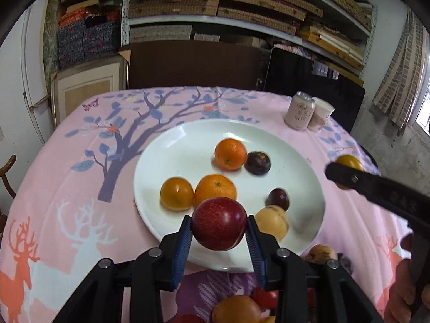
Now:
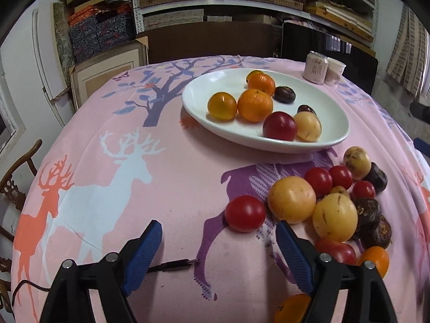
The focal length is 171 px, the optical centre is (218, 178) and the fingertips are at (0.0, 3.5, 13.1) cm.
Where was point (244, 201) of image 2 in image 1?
[187, 319]
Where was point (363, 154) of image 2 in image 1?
[328, 257]
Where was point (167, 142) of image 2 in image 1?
[120, 230]
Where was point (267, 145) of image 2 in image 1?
[218, 263]
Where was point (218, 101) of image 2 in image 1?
[171, 192]
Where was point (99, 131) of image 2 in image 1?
[57, 194]
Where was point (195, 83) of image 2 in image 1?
[148, 151]
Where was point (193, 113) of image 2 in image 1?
[138, 203]
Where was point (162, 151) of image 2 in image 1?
[115, 242]
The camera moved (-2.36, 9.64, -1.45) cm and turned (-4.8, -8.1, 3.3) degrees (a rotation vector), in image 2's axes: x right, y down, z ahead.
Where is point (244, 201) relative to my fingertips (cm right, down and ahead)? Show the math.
In image 1: (187, 319)
Lens distortion: too large to triangulate
Depth ≈ 12.9 cm
Right of the camera = (x - centre x) * depth / focal length = (244 - 218) * 12.9 / 171 = 2.0 cm
Down from the camera = (y - centre y) * depth / focal length = (201 - 178) * 12.9 / 171 = 1.7 cm
Offset = (right, down, depth) - fingertips = (2.0, 1.7, 12.9) - (0.0, 3.5, 13.1) = (2.0, -1.8, -0.2) cm
Between the fingers? maybe
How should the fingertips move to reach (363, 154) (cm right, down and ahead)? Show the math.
In image 1: (328, 257)
Lens distortion: too large to triangulate
Depth ≈ 14.6 cm
Right of the camera ≈ 17.1 cm
Down from the camera ≈ -2.9 cm
Offset = (right, down, depth) - fingertips = (17.1, -2.9, 14.6) - (0.0, 3.5, 13.1) = (17.1, -6.4, 1.5) cm
Between the fingers? no
